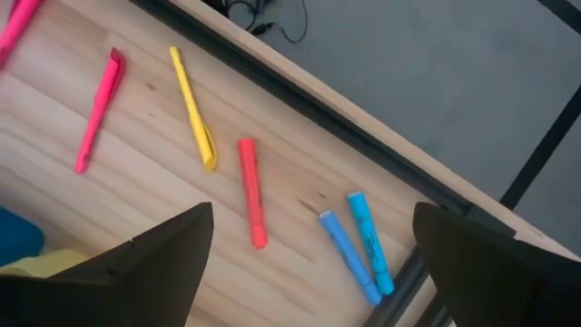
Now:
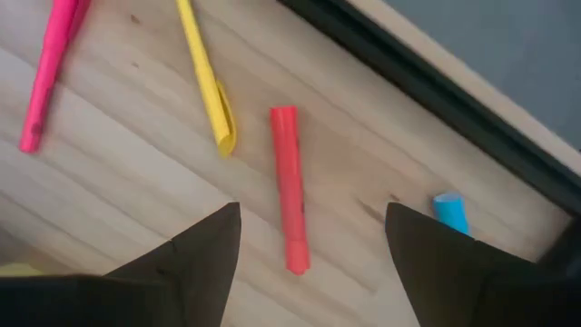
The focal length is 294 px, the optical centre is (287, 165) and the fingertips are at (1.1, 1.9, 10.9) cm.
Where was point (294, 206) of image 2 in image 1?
[254, 202]
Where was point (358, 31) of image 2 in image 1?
[293, 94]
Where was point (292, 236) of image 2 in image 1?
[254, 222]
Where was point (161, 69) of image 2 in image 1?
[168, 117]
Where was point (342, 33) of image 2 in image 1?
[284, 95]
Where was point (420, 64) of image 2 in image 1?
[332, 113]
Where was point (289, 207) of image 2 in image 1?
[251, 203]
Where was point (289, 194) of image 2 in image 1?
[251, 195]
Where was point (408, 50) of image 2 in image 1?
[327, 106]
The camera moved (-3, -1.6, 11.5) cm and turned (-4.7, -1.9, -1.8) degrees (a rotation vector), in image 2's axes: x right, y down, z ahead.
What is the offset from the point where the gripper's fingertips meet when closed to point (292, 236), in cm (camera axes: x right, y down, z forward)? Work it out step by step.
Same point in image 1: (254, 222)
Lens distortion: small
With the camera's turn undone = (254, 222) rotated by (4.7, 1.9, 1.8) degrees = (263, 196)
Parallax in y = 196 - 236 = -40 px
Pixels from centre = 196 - 165 = 31 px
Depth = (focal length * move down - pixels from centre * move ahead) / parallax = (294 * (-1.6) - 31 * 11.5) / (-40) = (-470.4 - 356.5) / (-40) = -826.9 / (-40) = 20.7 cm
Right of the camera = (x - centre x) * depth / focal length = (292 - 287) * 20.7 / 294 = 0.4 cm
Down from the camera = (y - centre y) * depth / focal length = (236 - 165) * 20.7 / 294 = 5.0 cm
From the fingertips = (right, down, depth) - fingertips = (0.4, 5.0, 20.7) - (1.1, 1.9, 10.9) = (-0.7, 3.1, 9.8) cm
Would the fingertips close on that exact spot? no
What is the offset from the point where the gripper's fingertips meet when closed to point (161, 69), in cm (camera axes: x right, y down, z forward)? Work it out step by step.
Same point in image 1: (168, 117)
Lens distortion: small
With the camera's turn undone = (168, 117) rotated by (4.7, 1.9, 1.8) degrees = (179, 89)
Parallax in y = 89 - 69 = 20 px
Pixels from centre = 89 - 165 = -76 px
Depth = (focal length * move down - pixels from centre * move ahead) / parallax = (294 * (-1.6) - (-76) * 11.5) / 20 = (-470.4 - (-874)) / 20 = 403.6 / 20 = 20.2 cm
Right of the camera = (x - centre x) * depth / focal length = (161 - 287) * 20.2 / 294 = -8.7 cm
Down from the camera = (y - centre y) * depth / focal length = (69 - 165) * 20.2 / 294 = -6.6 cm
From the fingertips = (right, down, depth) - fingertips = (-8.7, -6.6, 20.2) - (1.1, 1.9, 10.9) = (-9.8, -8.5, 9.3) cm
Would the fingertips close on that exact spot? no
